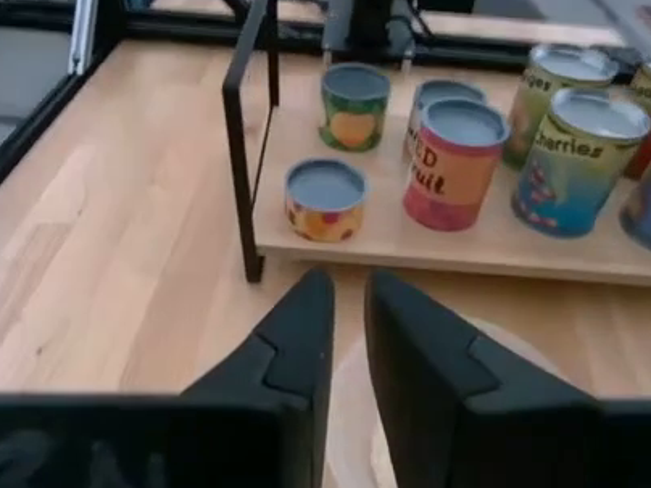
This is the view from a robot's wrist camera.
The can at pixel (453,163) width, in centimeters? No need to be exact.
Approximately 6 centimeters.
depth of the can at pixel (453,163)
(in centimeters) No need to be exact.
Around 37 centimeters.
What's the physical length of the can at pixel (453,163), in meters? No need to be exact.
Roughly 0.10 meters.
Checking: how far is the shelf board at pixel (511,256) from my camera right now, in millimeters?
The shelf board at pixel (511,256) sits about 402 millimeters away.
